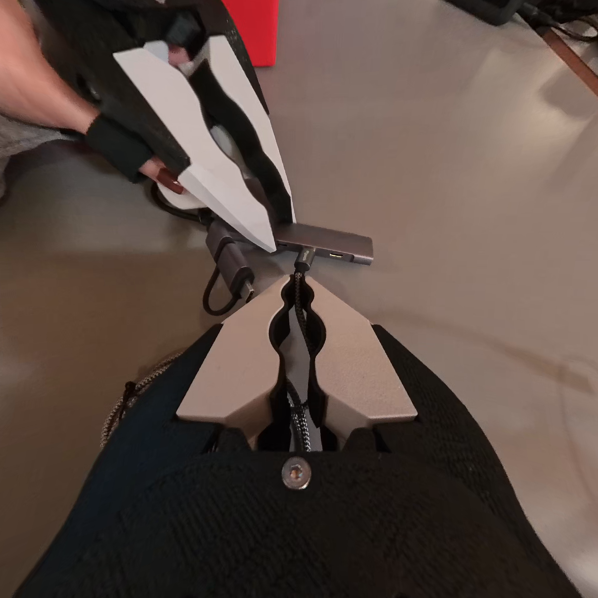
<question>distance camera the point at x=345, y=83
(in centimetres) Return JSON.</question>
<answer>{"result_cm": 21.8}</answer>
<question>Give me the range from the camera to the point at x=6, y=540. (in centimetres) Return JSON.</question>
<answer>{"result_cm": 12.2}</answer>
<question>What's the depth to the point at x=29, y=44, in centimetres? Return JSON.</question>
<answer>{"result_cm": 10.0}</answer>
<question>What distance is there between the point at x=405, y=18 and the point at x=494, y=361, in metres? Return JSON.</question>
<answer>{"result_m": 0.327}</answer>
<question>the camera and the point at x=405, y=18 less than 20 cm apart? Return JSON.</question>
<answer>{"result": false}</answer>
